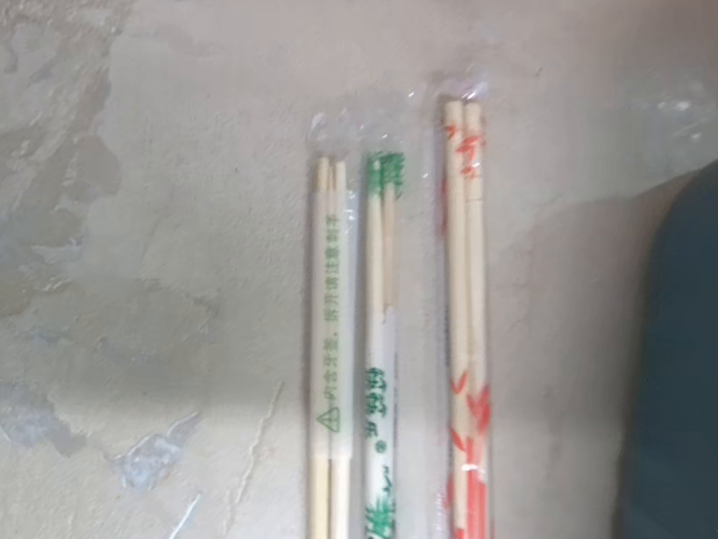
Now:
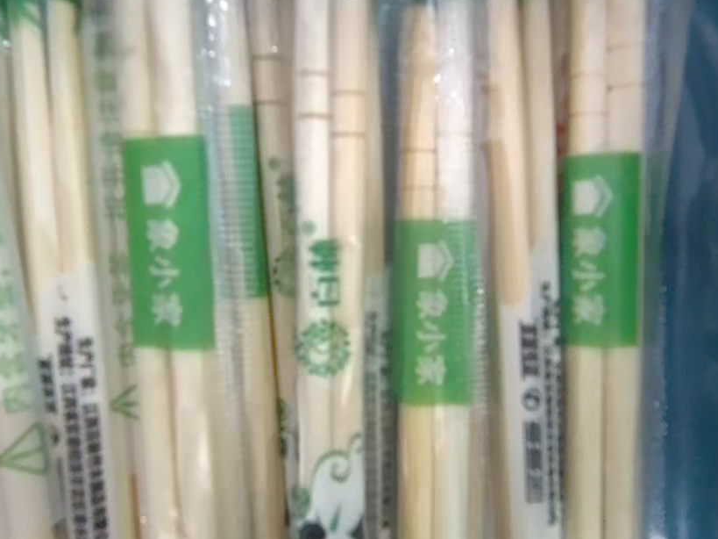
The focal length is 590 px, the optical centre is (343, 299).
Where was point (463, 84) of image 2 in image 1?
out of view
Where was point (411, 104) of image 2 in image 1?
out of view
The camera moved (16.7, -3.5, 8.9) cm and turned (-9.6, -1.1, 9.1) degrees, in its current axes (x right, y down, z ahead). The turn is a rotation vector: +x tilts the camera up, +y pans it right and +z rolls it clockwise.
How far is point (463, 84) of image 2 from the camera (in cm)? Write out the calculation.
Same point in image 1: out of view, so can't triangulate
Depth ≈ 8.0 cm
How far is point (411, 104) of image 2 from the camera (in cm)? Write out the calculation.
Same point in image 1: out of view, so can't triangulate
Depth ≈ 8.1 cm
